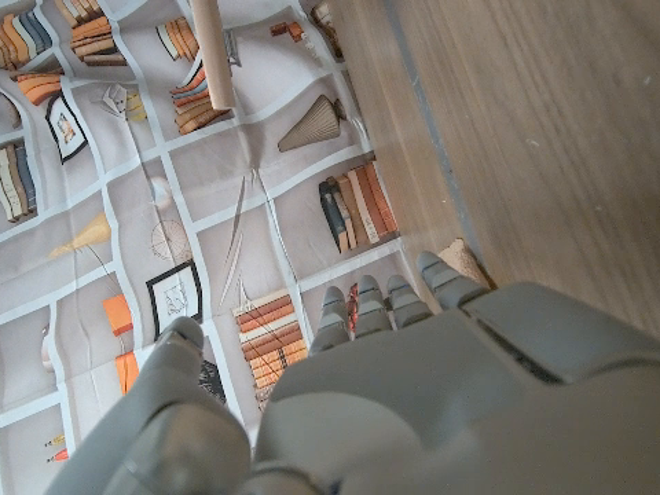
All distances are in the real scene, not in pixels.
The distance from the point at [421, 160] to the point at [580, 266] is 19.2 centimetres.
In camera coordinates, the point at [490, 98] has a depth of 17.5 centimetres.
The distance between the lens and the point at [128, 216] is 55.5 centimetres.
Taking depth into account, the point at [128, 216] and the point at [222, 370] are 31.3 centimetres apart.
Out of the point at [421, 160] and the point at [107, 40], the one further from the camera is the point at [107, 40].
